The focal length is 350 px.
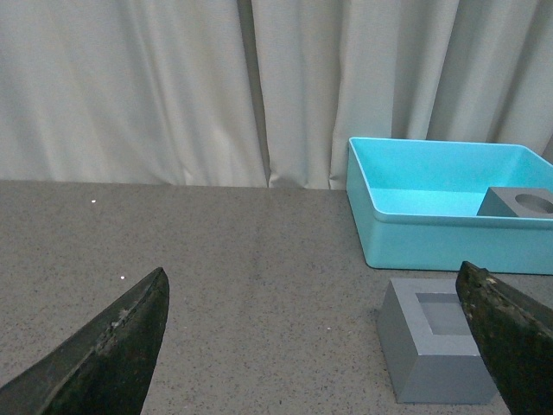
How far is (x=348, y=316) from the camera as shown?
1.368 feet

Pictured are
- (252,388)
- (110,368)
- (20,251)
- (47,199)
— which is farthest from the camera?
(47,199)

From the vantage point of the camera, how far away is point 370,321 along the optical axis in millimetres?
413

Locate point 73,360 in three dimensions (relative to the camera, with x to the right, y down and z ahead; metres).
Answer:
(-0.038, 0.028, 0.064)

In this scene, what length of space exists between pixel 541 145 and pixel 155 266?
0.706m

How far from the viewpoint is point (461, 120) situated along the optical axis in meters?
0.614

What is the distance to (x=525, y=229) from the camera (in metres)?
0.433

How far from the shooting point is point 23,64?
0.557 metres

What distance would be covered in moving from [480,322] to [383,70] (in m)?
0.541

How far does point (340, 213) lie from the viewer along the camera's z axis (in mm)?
604

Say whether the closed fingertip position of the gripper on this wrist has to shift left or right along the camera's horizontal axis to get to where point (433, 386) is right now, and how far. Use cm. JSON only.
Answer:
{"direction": "right", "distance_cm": 13.4}

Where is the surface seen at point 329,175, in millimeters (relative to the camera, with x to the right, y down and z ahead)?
(105, -72, 673)

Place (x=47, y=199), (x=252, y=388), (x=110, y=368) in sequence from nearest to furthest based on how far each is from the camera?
(x=110, y=368), (x=252, y=388), (x=47, y=199)

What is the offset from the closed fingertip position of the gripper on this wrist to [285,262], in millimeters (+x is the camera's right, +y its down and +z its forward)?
(4, 52, 394)

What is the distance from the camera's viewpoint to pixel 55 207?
0.600 meters

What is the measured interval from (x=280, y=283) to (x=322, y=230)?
0.455 ft

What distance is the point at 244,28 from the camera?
1.757 feet

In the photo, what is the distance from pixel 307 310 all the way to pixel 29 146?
1.948 feet

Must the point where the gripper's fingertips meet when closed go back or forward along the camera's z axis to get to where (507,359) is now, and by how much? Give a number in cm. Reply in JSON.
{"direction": "back", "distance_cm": 2.1}

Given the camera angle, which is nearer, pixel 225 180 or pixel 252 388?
pixel 252 388

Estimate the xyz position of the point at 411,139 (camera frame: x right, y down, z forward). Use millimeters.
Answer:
(246, -133, 621)

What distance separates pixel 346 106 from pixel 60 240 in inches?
19.80

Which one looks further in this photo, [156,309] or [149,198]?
[149,198]

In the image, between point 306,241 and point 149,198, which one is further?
point 149,198

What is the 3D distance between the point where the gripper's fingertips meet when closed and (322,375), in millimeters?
295

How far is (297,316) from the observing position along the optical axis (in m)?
0.416

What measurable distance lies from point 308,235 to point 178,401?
0.990ft
